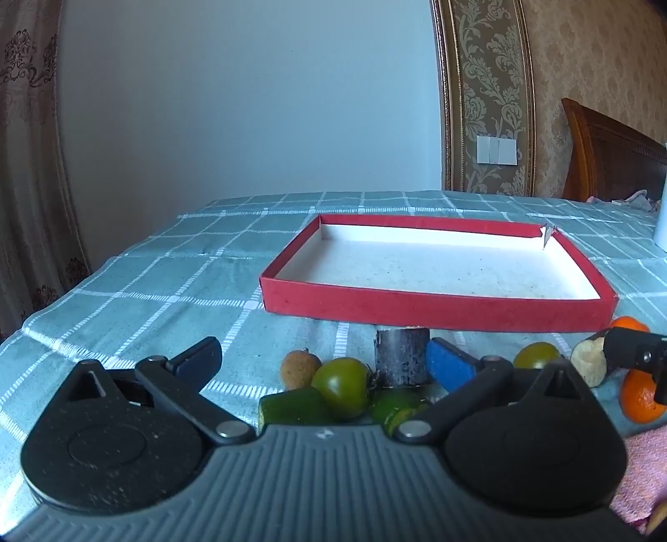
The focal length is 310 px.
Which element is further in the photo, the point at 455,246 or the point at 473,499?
the point at 455,246

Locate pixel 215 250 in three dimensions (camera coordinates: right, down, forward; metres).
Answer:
(-0.149, -0.019, 0.407)

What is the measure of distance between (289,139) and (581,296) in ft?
2.656

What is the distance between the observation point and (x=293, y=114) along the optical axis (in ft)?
2.670

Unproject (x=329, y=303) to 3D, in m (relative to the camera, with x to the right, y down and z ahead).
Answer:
(0.004, 0.030, 0.236)

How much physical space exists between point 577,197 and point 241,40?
51.72 inches

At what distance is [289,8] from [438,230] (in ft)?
2.658

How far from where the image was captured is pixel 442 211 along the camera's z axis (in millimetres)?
523

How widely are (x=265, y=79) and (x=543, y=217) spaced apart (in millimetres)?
787

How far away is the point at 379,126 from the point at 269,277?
755 millimetres

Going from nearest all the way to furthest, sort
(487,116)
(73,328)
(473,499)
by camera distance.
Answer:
(473,499)
(73,328)
(487,116)

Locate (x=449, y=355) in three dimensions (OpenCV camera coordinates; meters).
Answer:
(0.048, 0.035, 0.109)

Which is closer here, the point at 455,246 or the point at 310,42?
the point at 455,246

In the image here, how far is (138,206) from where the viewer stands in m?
0.852

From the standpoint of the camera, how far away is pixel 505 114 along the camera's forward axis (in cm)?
80.3

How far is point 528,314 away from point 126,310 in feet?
1.206

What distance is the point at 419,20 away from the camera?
0.688 m

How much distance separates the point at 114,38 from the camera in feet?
2.020

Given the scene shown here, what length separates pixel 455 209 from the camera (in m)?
0.521

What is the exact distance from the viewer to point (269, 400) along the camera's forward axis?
13.6cm

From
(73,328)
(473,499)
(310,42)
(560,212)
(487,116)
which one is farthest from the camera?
(487,116)

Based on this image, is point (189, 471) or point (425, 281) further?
point (425, 281)

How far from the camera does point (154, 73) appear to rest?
0.706 m
